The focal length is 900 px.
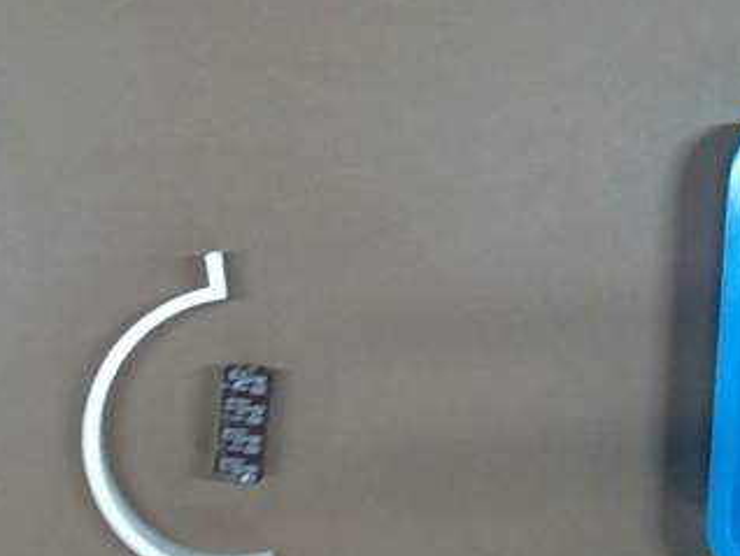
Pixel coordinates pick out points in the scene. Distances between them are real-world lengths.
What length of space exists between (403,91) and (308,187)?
74 millimetres

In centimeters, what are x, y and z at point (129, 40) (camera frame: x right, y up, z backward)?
(-12.9, 12.6, -48.3)

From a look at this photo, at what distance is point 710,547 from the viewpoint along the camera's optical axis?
1.717 ft

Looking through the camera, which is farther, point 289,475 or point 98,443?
point 289,475

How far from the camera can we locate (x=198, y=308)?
494mm

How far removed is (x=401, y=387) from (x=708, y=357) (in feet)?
0.601

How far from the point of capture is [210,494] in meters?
0.498

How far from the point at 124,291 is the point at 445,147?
19.4 centimetres

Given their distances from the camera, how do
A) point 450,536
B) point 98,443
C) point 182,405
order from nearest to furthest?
point 98,443 < point 182,405 < point 450,536

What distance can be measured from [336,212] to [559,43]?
0.155 meters

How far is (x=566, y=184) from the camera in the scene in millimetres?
532

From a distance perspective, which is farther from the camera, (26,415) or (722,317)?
(722,317)

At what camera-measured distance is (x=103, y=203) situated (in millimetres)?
482

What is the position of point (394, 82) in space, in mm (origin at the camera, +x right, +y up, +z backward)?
(12, 106, -511)

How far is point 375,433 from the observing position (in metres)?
0.516

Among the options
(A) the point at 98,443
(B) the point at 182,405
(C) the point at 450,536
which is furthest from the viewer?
(C) the point at 450,536

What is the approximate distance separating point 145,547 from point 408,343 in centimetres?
18.6

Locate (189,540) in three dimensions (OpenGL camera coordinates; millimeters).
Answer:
(-103, -150, -496)

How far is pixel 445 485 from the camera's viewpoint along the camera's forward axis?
524 millimetres

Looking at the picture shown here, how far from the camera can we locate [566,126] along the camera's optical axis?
20.90 inches

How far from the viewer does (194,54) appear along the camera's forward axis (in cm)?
49.0

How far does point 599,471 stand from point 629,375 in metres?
0.059
